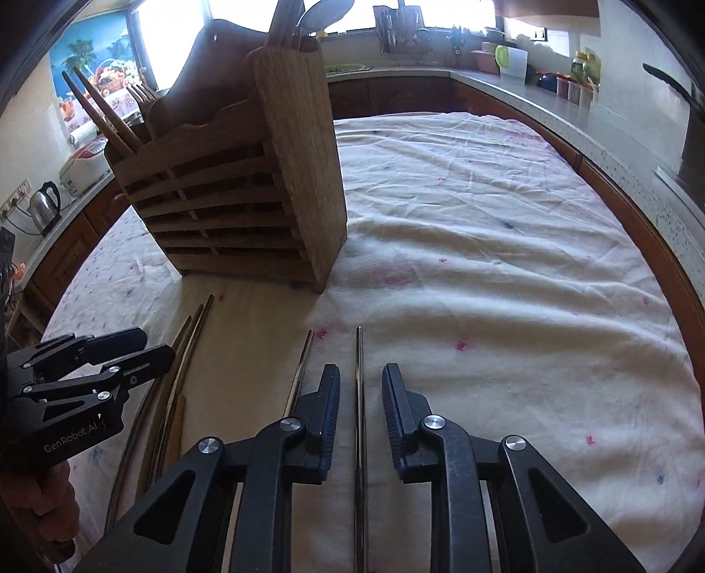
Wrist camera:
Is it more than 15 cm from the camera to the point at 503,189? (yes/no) Yes.
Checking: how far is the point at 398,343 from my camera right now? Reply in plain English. About 14 cm.
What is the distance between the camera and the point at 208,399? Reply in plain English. The camera is 13 cm from the point at 208,399.
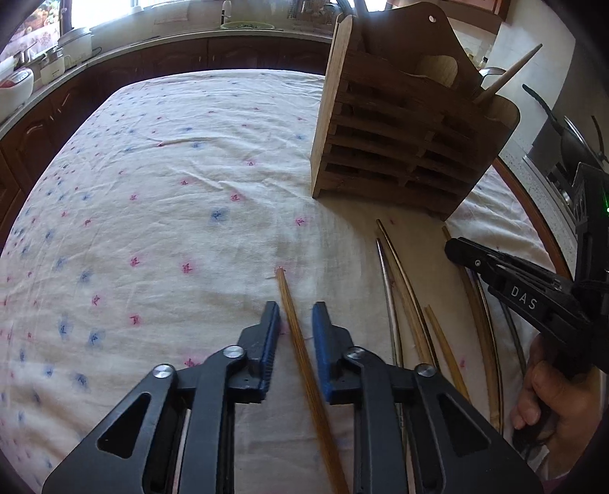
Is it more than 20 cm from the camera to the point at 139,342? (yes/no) No.
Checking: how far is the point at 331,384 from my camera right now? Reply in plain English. About 6 cm.
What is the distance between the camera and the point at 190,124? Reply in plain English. The camera is 23 cm from the point at 190,124.
